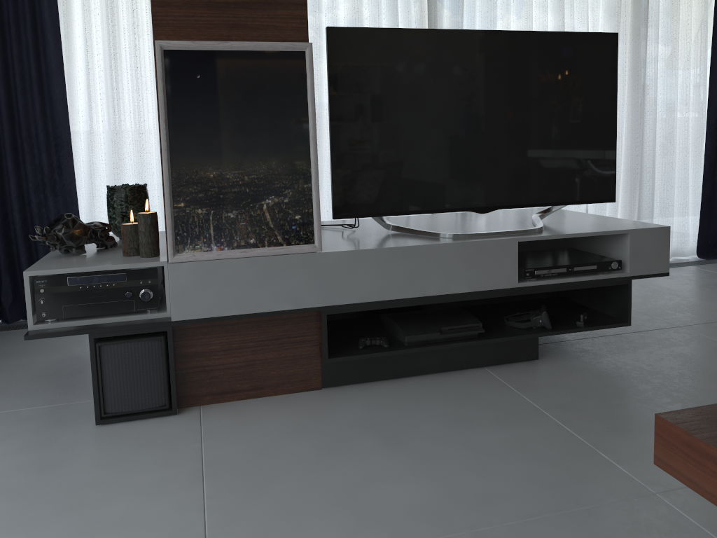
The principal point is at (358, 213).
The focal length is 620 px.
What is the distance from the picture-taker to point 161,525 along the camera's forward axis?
1.43 m

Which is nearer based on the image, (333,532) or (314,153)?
(333,532)

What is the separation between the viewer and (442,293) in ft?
7.32

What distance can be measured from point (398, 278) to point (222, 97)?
86 cm

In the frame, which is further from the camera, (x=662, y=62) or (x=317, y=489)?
(x=662, y=62)

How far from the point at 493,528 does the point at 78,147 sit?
285 cm

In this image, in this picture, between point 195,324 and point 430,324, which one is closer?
point 195,324

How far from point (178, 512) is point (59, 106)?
238 cm

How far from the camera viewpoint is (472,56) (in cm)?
239

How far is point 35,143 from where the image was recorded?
10.4 feet

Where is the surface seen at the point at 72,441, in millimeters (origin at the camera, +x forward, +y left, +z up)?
(1863, 861, -686)

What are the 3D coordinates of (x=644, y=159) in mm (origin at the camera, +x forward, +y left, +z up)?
(4231, -1957, 372)

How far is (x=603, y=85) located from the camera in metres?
2.56

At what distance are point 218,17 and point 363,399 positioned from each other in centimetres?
135

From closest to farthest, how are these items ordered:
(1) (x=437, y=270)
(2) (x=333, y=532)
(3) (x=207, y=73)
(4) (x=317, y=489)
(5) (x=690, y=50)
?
(2) (x=333, y=532) → (4) (x=317, y=489) → (3) (x=207, y=73) → (1) (x=437, y=270) → (5) (x=690, y=50)

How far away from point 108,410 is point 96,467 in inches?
11.3

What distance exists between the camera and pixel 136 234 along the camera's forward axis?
2.12 metres

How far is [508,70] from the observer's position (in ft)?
7.99

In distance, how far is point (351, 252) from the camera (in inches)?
83.7

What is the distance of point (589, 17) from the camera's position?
400 centimetres

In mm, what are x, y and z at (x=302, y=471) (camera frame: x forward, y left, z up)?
(1650, 150, -688)

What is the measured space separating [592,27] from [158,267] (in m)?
3.20

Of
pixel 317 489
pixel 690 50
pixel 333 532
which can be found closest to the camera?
pixel 333 532
